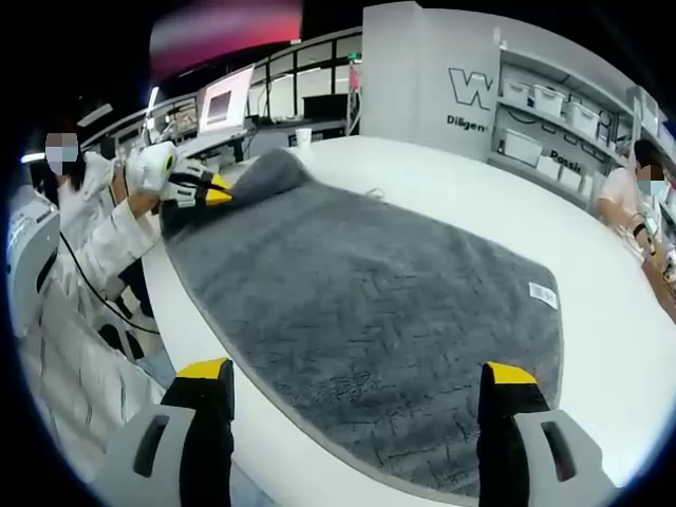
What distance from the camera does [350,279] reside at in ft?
0.796

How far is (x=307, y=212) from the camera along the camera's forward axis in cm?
36.4

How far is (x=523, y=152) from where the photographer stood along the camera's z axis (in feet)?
4.805

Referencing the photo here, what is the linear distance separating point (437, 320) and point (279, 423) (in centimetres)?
16.5

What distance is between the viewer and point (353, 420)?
13.0cm

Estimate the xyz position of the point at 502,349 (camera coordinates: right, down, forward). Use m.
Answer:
(0.146, 0.081, 0.165)

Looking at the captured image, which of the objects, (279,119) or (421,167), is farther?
(279,119)

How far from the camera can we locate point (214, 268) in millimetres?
255

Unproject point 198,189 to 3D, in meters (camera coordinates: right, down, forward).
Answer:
(-0.255, -0.125, 0.303)

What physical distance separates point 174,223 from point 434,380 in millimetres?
509

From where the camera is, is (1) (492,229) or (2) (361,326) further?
(1) (492,229)

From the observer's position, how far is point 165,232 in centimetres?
33.8

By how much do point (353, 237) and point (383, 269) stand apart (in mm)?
75

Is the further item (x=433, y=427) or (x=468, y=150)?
(x=468, y=150)

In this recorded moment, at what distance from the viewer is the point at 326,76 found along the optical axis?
301.1 centimetres

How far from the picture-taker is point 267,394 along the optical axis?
0.480 feet

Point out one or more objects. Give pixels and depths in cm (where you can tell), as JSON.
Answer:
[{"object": "towel", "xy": [369, 297], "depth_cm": 22.3}, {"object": "person", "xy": [634, 202]}, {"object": "white label", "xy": [541, 294]}]

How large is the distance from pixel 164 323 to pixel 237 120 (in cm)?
66.6
